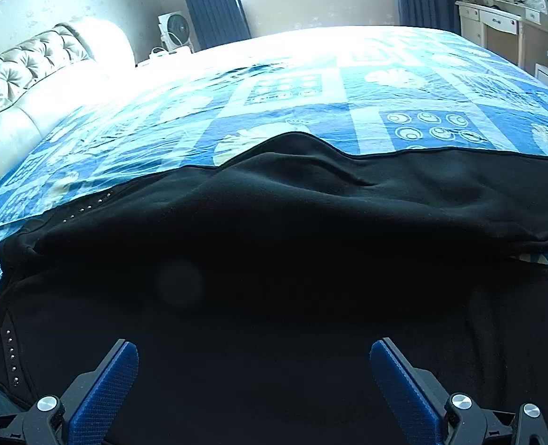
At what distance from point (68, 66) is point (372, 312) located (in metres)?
1.70

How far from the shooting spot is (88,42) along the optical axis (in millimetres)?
1168

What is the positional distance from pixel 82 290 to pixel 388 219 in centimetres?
26.4

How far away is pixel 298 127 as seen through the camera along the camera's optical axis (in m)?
0.37

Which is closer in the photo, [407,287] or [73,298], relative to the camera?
[407,287]

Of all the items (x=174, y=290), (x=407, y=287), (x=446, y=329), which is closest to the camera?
(x=446, y=329)

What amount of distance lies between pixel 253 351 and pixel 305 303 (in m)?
0.04

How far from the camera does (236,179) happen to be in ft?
0.74

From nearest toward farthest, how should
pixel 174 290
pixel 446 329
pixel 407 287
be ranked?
1. pixel 446 329
2. pixel 407 287
3. pixel 174 290

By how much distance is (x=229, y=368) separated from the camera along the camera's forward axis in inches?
6.18

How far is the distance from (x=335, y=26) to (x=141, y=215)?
3.17 m

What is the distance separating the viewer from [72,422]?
4.9 cm

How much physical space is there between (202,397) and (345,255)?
0.13 meters

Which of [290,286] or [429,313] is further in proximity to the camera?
[290,286]

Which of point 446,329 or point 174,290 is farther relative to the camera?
point 174,290

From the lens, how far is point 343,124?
361 millimetres

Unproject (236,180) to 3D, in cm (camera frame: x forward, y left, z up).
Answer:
(22.5, 2.9, 3.4)

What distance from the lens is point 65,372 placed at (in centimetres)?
16.0

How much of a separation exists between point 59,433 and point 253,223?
0.17 m

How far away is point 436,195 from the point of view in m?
0.22

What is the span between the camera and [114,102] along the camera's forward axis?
93.5cm

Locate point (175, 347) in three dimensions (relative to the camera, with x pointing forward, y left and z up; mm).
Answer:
(171, 65, -82)

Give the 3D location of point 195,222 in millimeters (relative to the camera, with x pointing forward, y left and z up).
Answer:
(211, 58, 1)
